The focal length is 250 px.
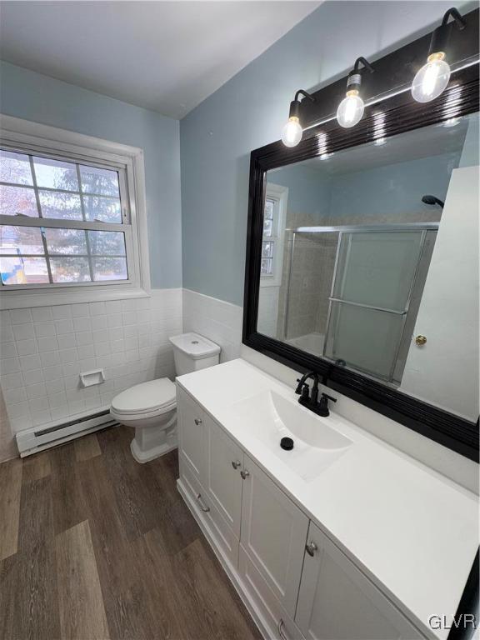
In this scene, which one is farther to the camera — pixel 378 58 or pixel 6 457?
pixel 6 457

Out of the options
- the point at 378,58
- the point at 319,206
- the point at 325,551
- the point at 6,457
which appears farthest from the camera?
the point at 6,457

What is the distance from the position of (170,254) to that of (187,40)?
3.99 ft

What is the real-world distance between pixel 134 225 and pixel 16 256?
0.74 meters

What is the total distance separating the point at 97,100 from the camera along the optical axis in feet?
5.09

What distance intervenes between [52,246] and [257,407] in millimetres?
1658

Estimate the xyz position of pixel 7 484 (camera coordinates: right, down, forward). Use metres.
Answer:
(-1.41, 1.00, 1.54)

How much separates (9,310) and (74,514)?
1235mm

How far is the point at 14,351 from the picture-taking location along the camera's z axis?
5.19ft

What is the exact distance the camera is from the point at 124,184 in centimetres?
181

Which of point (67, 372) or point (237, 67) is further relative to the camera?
point (67, 372)

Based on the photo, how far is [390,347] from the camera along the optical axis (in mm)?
966

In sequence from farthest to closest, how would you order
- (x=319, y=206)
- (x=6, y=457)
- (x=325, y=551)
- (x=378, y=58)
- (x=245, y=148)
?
1. (x=6, y=457)
2. (x=245, y=148)
3. (x=319, y=206)
4. (x=378, y=58)
5. (x=325, y=551)

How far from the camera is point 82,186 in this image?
5.55ft

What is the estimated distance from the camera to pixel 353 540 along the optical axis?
616 mm

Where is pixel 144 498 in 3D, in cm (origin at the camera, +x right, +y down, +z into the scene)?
(-56, 105, 149)

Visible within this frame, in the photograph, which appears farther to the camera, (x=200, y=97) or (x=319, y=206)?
(x=200, y=97)

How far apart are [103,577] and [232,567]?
0.58 m

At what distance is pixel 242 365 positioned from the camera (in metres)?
1.49

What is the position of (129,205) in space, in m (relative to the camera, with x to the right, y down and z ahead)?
(-0.81, -0.84, 1.84)

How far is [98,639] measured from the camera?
37.7 inches

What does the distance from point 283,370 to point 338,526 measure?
28.3 inches

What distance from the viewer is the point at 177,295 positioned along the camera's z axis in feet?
7.13
